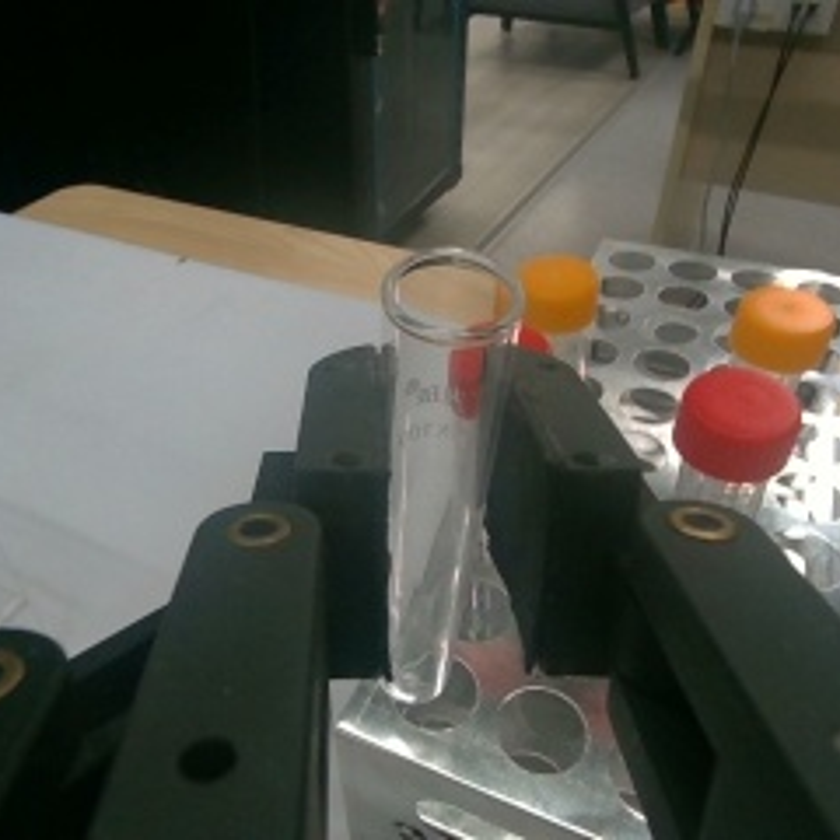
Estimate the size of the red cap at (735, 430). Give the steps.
True size ≈ 2.1 cm
Opposite edges: (723, 476), (752, 371)
Apparent size = √((752 − 723)² + (476 − 371)²) = 109 px
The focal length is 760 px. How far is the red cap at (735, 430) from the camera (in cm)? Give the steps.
Depth = focal length × true size / apparent size = 760 × 2.1 / 109 = 14.6 cm
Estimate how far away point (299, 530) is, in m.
0.07
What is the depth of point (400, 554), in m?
0.10
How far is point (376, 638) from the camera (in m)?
0.08
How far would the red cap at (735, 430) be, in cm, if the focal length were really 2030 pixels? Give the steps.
Depth = focal length × true size / apparent size = 2030 × 2.1 / 109 = 39.1 cm
